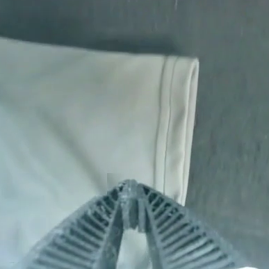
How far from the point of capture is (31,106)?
0.751 ft

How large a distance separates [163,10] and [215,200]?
13.9cm

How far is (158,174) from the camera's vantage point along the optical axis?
21.7 cm

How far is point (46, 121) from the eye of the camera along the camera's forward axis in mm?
227

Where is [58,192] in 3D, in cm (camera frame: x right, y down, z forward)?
(-5.3, 4.1, 22.4)

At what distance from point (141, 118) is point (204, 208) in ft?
0.25

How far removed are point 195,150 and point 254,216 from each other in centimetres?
6.1

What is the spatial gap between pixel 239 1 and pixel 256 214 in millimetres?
150

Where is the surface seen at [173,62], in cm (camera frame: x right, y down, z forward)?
(2.7, -4.9, 21.6)

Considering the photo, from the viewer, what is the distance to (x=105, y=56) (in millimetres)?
223

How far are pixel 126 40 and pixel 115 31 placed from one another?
1.0 cm

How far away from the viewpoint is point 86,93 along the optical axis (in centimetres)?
22.4

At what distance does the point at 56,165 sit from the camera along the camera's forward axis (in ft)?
0.74

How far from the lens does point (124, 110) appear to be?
0.725 ft

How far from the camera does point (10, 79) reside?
0.23 meters

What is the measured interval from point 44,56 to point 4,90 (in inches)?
1.47

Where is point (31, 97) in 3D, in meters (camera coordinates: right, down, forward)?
(-0.073, -0.026, 0.229)

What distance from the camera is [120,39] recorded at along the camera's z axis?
0.23 m
